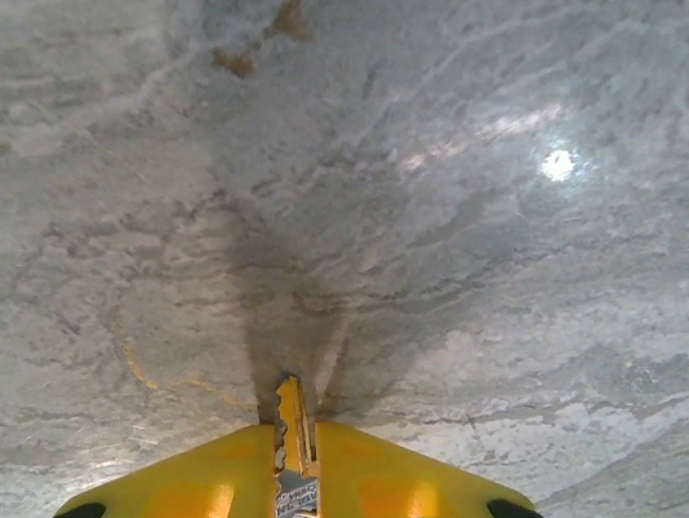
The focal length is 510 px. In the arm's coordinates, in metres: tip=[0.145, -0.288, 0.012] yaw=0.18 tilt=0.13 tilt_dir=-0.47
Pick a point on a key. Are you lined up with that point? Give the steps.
Key: pixel (290, 410)
Where the gripper would land: (293, 448)
Gap right in the image ≈ 0.000 m
Gap up in the image ≈ 0.012 m
Image right, in the arm's axes = (cos(yaw), sin(yaw)) = (cos(0.18), sin(0.18)) = (0.984, 0.179)
Image up, in the arm's axes = (-sin(yaw), cos(yaw)) = (-0.179, 0.984)
Move = gap right * image right + gap up * image up = 0.000 * (0.984, 0.179) + 0.012 * (-0.179, 0.984) = (-0.002, 0.012) m
New position = tip + move = (0.145, -0.288) + (-0.002, 0.012) = (0.143, -0.276) m
Distance to move = sqrt((-0.002)^2 + 0.012^2) = 0.012 m
Lined up (within 0.02 m)? 0.012 < 0.02, so yes
